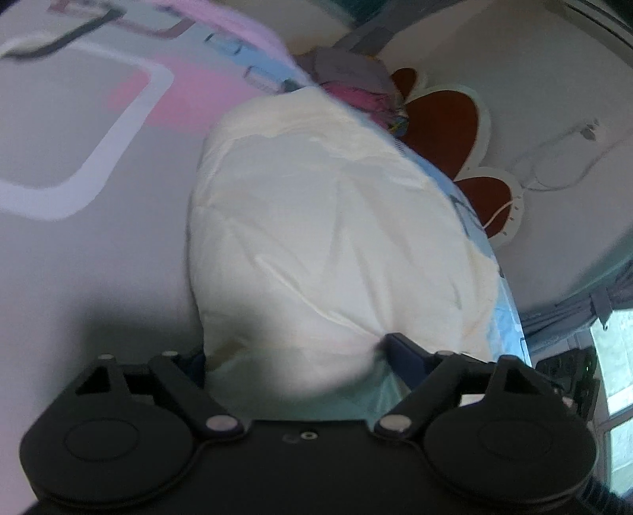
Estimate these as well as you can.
- What's the as-the-crow-flies distance from the surface at (x=379, y=118) to the surface at (x=378, y=96)?
- 0.12 m
- how far is the surface at (x=438, y=43) from the surface at (x=332, y=70) in real life
- 1.02 m
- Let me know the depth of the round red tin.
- round red tin not found
